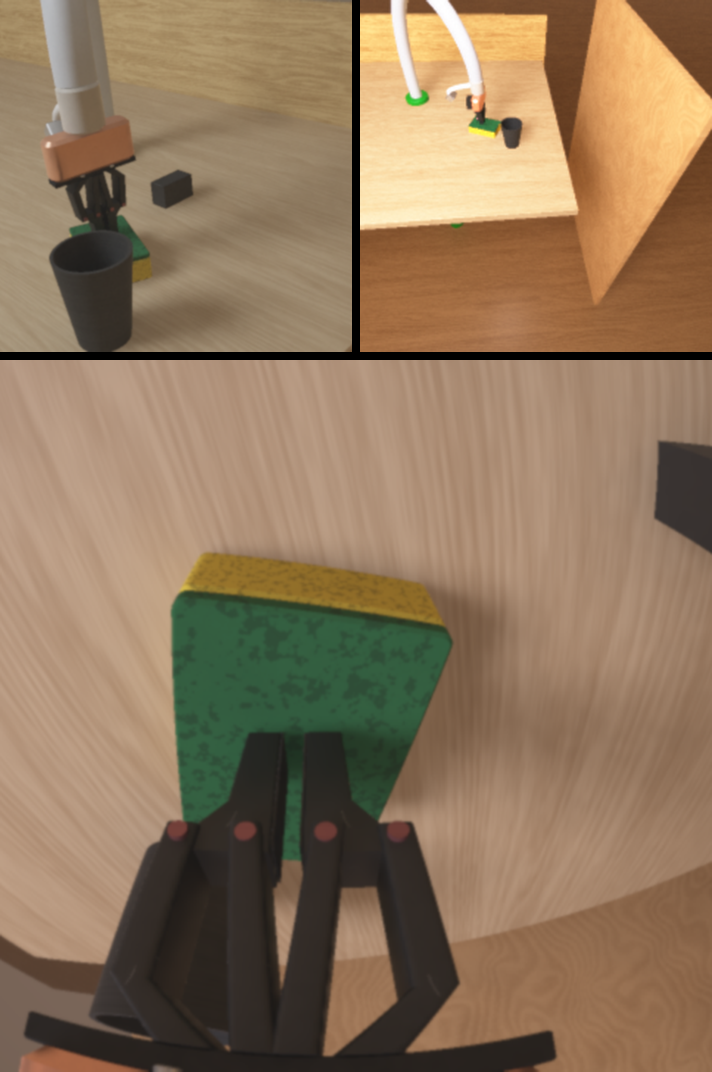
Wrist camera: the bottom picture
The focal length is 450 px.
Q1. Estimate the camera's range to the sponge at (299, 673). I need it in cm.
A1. The camera is 10.7 cm from the sponge at (299, 673).

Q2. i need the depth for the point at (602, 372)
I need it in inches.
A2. It's 3.4 in away.

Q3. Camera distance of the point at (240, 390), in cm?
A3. 8.7 cm or so.

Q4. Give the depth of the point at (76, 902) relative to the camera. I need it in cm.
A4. Estimated at 25.1 cm.

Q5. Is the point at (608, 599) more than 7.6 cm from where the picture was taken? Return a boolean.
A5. True

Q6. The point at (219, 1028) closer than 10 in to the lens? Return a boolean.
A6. True

